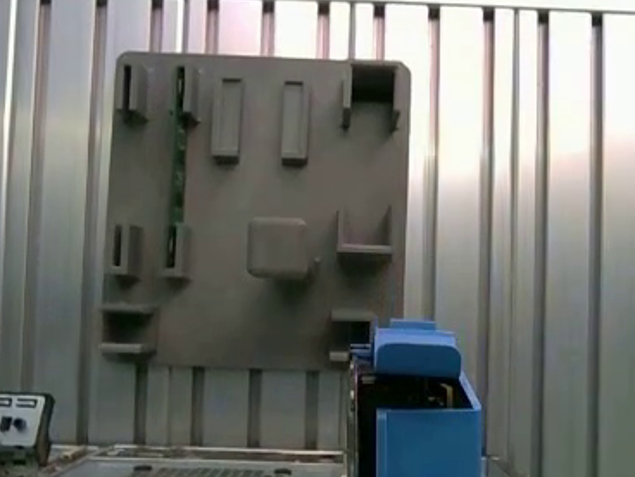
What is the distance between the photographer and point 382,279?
1.554 feet

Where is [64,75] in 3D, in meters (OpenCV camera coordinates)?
(-0.178, -0.114, 0.506)

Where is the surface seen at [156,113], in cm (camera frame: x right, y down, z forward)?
(-11.0, -8.5, 48.9)

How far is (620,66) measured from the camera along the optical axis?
49.3 centimetres

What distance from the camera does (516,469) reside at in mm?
458

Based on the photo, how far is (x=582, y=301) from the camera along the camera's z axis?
0.472m

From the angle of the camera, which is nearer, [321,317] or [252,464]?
[252,464]

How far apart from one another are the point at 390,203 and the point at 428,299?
0.239 feet

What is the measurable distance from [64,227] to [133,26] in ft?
0.493

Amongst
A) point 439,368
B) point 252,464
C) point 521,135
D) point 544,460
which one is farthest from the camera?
point 521,135

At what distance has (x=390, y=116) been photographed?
0.486m

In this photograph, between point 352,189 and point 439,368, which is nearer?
point 439,368

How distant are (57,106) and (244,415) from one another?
0.834 feet

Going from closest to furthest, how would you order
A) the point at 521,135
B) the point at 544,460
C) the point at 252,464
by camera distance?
the point at 252,464 → the point at 544,460 → the point at 521,135

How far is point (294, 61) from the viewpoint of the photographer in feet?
1.615

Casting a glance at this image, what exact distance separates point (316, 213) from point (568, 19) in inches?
9.16

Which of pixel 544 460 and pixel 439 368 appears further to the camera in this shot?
pixel 544 460

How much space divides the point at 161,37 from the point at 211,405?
10.36 inches

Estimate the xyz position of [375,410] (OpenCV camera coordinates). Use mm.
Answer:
(11, 33, 130)

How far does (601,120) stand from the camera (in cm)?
48.9

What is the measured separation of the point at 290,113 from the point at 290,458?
0.232 metres

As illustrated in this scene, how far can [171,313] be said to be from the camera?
47.2 centimetres

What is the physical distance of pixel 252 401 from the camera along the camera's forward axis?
47.1cm
